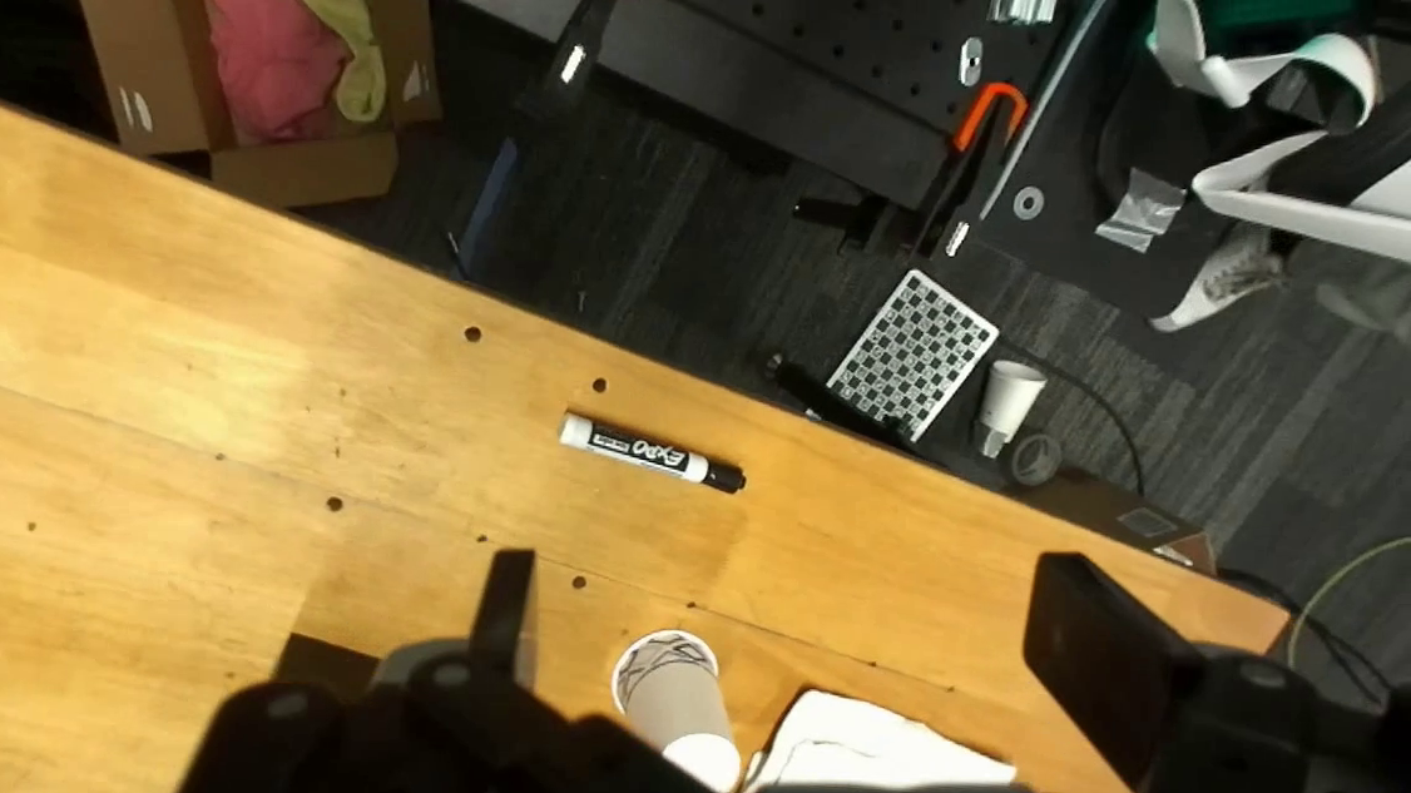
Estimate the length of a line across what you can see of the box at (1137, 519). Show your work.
Physical size: about 28.5 cm
Opposite edges: (1044, 483), (1212, 549)
Size in pixels = sqrt((1212 - 1044)^2 + (549 - 483)^2) = 180 px
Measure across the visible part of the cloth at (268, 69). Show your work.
Physical size: about 14.8 cm
Opposite edges: (218, 72), (342, 65)
Size in pixels = sqrt((342 - 218)^2 + (72 - 65)^2) = 124 px
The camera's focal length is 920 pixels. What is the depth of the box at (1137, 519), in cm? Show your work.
Depth = focal length * physical size / size in pixels = 920 * 28.5 / 180 = 145.7 cm
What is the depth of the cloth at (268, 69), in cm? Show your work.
Depth = focal length * physical size / size in pixels = 920 * 14.8 / 124 = 109.8 cm
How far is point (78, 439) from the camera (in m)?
0.514
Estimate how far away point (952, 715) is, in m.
0.672
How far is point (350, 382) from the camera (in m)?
0.525
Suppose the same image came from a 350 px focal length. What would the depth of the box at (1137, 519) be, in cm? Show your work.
Depth = focal length * physical size / size in pixels = 350 * 28.5 / 180 = 55.4 cm
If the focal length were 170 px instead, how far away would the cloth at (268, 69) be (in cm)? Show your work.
Depth = focal length * physical size / size in pixels = 170 * 14.8 / 124 = 20.3 cm
